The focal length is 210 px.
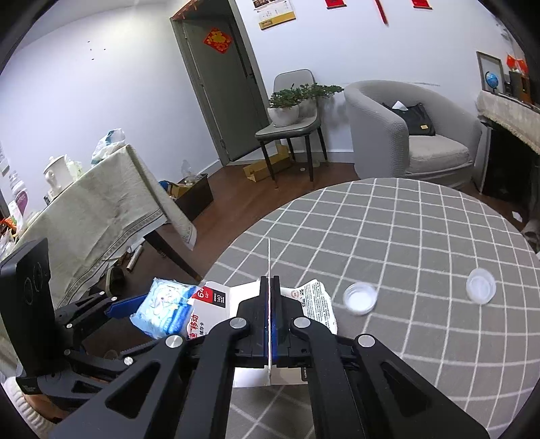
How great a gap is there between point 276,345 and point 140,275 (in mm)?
1419

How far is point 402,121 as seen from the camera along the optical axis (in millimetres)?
576

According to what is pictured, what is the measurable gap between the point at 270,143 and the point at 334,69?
1.472m

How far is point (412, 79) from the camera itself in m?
0.863

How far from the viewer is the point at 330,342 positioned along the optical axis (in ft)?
0.214

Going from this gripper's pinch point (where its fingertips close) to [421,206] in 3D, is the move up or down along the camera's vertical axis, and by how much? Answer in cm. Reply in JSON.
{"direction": "up", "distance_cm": 6.7}

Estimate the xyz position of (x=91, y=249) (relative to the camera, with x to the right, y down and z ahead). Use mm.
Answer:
(-525, 63, 441)

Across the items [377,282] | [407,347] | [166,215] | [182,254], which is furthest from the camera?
[182,254]

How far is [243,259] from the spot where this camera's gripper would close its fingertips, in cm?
14.0

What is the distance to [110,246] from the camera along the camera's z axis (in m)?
0.497

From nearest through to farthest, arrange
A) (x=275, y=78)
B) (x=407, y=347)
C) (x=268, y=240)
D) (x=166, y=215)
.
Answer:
(x=407, y=347) → (x=268, y=240) → (x=166, y=215) → (x=275, y=78)

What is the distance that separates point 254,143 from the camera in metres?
2.560

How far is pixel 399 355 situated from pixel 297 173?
5.254ft

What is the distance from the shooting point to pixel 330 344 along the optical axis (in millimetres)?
64

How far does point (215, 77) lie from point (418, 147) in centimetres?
222.9

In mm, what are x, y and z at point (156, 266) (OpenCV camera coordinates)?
(-739, 254, 1194)

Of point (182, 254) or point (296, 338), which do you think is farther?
point (182, 254)

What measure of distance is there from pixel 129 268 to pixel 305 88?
1.757 m

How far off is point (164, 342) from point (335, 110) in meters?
1.674

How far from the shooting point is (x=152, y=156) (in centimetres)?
165.0

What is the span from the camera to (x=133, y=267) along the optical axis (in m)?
1.258

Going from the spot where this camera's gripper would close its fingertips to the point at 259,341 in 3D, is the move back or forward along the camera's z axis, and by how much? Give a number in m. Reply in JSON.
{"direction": "back", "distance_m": 0.058}

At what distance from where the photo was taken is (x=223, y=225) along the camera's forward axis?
1341mm

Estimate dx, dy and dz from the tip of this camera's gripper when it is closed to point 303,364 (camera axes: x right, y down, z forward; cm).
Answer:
(1.2, 1.6, -6.2)

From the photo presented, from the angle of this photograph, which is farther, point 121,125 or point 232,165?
point 232,165

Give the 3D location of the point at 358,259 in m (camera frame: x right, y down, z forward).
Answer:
(0.099, 0.035, 0.213)

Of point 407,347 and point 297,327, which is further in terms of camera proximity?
point 407,347
